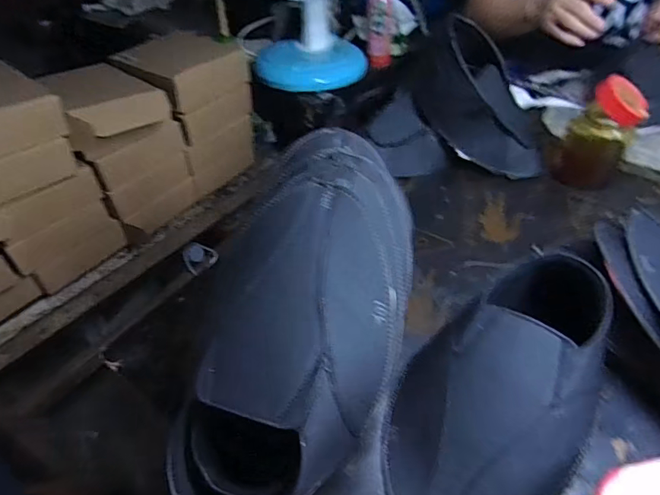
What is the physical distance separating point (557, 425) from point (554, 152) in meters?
0.441

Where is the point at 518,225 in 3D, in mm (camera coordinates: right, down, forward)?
(258, -27, 664)

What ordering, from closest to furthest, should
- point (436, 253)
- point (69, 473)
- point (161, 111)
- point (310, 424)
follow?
point (310, 424), point (436, 253), point (161, 111), point (69, 473)

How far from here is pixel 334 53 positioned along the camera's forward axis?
4.022ft

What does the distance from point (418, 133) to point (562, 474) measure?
50.6 centimetres

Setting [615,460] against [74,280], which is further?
[74,280]

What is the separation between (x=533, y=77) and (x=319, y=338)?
814 mm

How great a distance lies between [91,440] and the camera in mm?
1139

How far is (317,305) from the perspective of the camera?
37.7 centimetres

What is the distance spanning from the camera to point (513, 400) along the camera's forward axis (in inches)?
16.55

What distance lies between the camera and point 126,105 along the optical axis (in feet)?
2.862

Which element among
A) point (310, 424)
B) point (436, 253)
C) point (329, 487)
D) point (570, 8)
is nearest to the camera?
point (310, 424)

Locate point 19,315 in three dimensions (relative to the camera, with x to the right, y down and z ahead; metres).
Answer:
(-0.648, 0.142, 0.901)

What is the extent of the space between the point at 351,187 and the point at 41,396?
1.087m

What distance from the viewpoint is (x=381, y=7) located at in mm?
1157

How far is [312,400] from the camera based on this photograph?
0.343 m

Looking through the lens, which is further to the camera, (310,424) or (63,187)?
(63,187)

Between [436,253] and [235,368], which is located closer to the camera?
[235,368]

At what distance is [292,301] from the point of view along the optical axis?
386 mm

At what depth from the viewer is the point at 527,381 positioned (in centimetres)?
42.5

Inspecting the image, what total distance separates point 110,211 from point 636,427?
0.946 meters

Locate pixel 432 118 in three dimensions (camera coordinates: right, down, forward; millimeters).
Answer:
(154, -193, 733)

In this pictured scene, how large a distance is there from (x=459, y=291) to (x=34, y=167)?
0.750 meters
